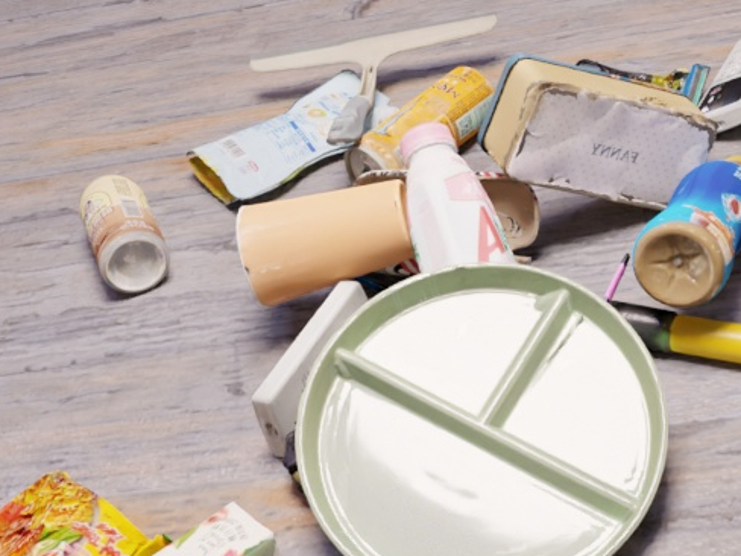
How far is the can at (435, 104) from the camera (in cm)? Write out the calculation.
Opposite edges: (353, 182), (491, 84)
Real size ~ 14.8 cm
Size in the image = sqrt((491 - 353)**2 + (182 - 84)**2) = 169 px
Focal length ~ 1390 px
Depth = focal length * real size / size in the image = 1390 * 14.8 / 169 = 121.7 cm
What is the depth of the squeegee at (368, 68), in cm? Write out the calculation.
Opposite edges: (251, 68), (496, 21)
Real size ~ 22.2 cm
Size in the image = sqrt((496 - 251)**2 + (68 - 21)**2) = 249 px
Depth = focal length * real size / size in the image = 1390 * 22.2 / 249 = 123.9 cm
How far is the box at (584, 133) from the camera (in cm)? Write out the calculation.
Opposite edges: (493, 109), (705, 161)
Real size ~ 16.7 cm
Size in the image = sqrt((705 - 493)**2 + (161 - 109)**2) = 218 px
Depth = focal length * real size / size in the image = 1390 * 16.7 / 218 = 106.5 cm
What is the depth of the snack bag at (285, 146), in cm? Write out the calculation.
Opposite edges: (191, 168), (361, 79)
Real size ~ 17.6 cm
Size in the image = sqrt((361 - 191)**2 + (168 - 79)**2) = 192 px
Depth = focal length * real size / size in the image = 1390 * 17.6 / 192 = 127.4 cm
